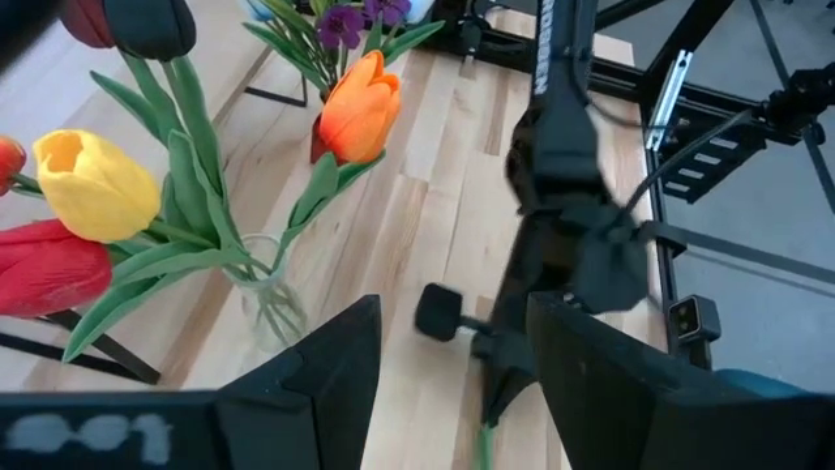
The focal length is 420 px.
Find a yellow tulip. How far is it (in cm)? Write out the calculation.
Location: (99, 189)
Endpoints: (61, 221), (121, 149)
Size in the image = √((121 - 61)² + (221 - 149)²) = 94 px
Actual size ≈ 3.1 cm
Distance from the camera = focal length · actual size / size in the image = 420 · 3.1 / 94 = 13.9 cm
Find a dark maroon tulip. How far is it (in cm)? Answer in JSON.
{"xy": [91, 20], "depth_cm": 21.1}
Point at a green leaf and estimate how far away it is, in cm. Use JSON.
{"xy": [415, 34], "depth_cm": 40.4}
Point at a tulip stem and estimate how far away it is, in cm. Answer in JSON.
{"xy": [163, 230], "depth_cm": 18.9}
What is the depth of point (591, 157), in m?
0.350
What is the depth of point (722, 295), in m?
1.597
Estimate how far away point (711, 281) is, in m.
1.623
